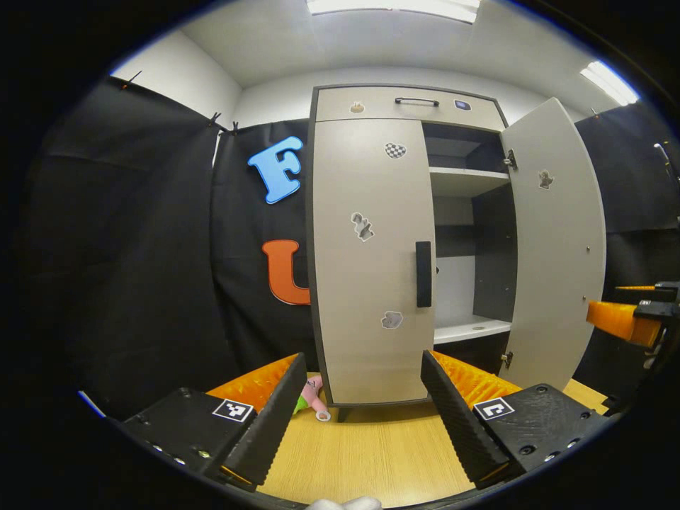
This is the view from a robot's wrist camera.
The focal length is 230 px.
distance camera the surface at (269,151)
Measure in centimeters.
92.6 cm
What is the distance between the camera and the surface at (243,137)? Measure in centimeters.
92.7 cm
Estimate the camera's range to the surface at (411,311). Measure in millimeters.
434 mm
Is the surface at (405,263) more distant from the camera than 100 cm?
no
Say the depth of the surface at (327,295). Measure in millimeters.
445 mm
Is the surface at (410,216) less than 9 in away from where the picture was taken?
no
